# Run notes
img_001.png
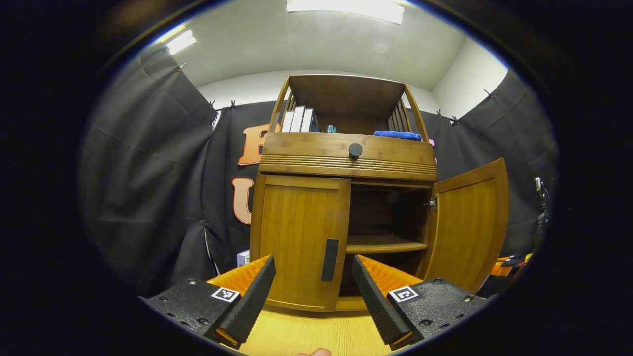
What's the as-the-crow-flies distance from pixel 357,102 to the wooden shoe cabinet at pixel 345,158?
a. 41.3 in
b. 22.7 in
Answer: b.
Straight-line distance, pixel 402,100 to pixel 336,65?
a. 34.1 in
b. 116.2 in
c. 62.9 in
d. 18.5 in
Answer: c.
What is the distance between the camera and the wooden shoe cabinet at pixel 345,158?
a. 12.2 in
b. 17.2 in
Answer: b.
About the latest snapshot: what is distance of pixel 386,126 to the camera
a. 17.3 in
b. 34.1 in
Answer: b.
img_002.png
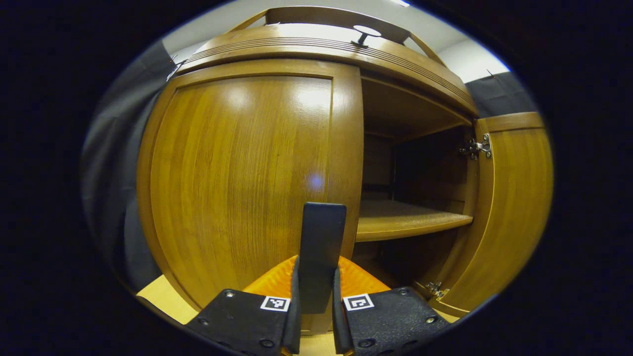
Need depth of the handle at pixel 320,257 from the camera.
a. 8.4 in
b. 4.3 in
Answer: b.
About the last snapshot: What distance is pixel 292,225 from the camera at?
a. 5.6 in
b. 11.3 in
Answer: a.
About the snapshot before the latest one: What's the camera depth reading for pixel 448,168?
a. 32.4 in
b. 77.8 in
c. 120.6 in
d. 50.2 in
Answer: a.
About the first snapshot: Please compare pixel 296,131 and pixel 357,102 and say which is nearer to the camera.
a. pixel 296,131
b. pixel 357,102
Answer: a.
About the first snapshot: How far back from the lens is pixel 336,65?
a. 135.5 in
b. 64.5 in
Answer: b.
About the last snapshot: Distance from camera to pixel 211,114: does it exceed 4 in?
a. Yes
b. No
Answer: a.
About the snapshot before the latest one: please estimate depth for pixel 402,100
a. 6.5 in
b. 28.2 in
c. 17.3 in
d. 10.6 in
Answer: b.
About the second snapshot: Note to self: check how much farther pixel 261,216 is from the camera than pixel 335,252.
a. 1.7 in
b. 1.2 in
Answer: b.
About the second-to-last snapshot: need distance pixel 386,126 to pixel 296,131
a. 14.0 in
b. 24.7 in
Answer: b.
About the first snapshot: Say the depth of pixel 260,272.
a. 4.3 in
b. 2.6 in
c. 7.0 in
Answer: a.
